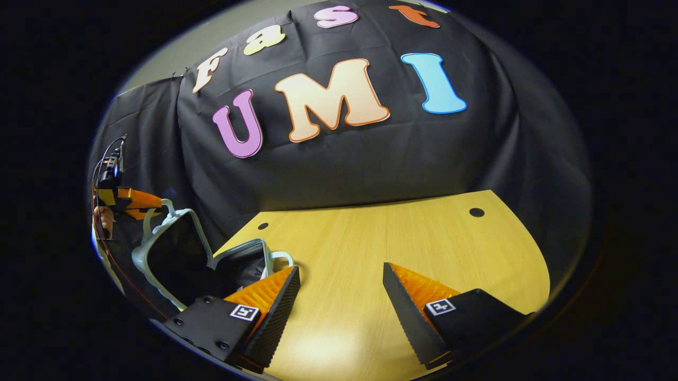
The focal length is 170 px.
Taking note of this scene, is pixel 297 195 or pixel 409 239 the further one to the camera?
pixel 297 195

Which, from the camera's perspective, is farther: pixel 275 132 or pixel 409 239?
pixel 275 132

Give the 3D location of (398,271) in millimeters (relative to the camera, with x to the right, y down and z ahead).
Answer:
(52, 74, 127)

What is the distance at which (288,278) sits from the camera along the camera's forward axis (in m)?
0.129

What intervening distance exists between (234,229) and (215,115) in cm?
82.3

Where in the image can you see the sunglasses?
(175, 248)

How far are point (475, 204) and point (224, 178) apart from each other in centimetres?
121.4

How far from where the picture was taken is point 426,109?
1.534ft

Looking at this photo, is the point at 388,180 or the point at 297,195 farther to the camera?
the point at 297,195

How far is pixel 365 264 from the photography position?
42.4cm

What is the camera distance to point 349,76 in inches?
18.68

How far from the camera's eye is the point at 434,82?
404 millimetres

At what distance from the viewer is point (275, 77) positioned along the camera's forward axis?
51.1 cm

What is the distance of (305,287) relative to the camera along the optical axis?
1.282 ft

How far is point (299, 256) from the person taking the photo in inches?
20.20

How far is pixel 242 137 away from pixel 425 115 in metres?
0.780

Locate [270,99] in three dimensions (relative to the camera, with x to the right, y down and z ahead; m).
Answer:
(-0.285, -0.463, 0.559)

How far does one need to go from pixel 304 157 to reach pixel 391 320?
66.9 cm
